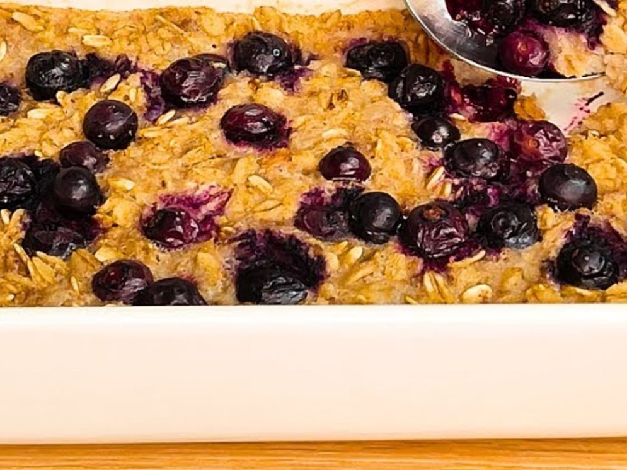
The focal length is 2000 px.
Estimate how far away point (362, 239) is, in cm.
47.1
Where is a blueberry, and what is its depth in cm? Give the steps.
Position in the image: (170, 293)
Edge pixels: (133, 298), (199, 293)
Apparent size = √((199 − 133)² + (298 − 293)²) = 66 px
Actual size ≈ 1.5 cm
Distance = focal length × actual size ÷ apparent size = 2000 × 1.5 ÷ 66 = 45.5 cm
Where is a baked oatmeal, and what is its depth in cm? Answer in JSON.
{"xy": [264, 160], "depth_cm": 48.8}
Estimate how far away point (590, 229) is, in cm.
47.5
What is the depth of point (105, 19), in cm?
53.9
